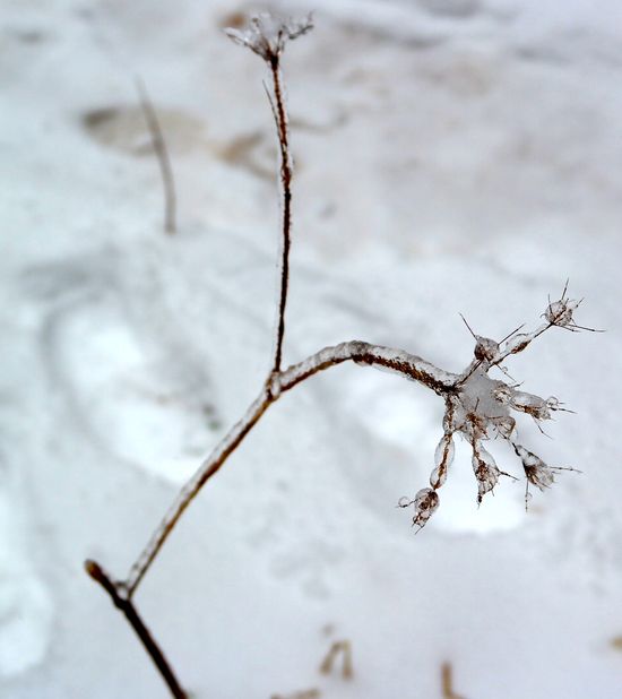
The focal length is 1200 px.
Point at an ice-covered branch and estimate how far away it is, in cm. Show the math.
Pixel: (269, 51)
Edge pixels: (273, 17), (279, 370)
Span in pixels = √((279 − 273)² + (370 − 17)²) = 353 px
Physical span ≈ 6.5 cm
Distance from the camera = focal length × physical span / span in pixels = 1200 × 6.5 / 353 = 22.1 cm
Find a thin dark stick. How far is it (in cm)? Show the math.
Pixel: (285, 201)
Edge pixels: (278, 57), (278, 369)
Span in pixels = 369 − 57 = 312 px
Physical span ≈ 5.9 cm
Distance from the camera = focal length × physical span / span in pixels = 1200 × 5.9 / 312 = 22.7 cm
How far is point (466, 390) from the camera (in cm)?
20.8
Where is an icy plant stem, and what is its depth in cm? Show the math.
Pixel: (265, 402)
Edge pixels: (124, 583), (396, 350)
Span in pixels = √((396 − 124)² + (583 − 350)²) = 358 px
Physical span ≈ 7.2 cm
Distance from the camera = focal length × physical span / span in pixels = 1200 × 7.2 / 358 = 24.1 cm
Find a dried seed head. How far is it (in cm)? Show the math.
Pixel: (269, 34)
Edge pixels: (230, 37), (312, 25)
Span in pixels = √((312 − 230)² + (37 − 25)²) = 83 px
Physical span ≈ 1.5 cm
Distance from the camera = focal length × physical span / span in pixels = 1200 × 1.5 / 83 = 21.7 cm
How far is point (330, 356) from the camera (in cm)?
22.9
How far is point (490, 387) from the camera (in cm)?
20.9
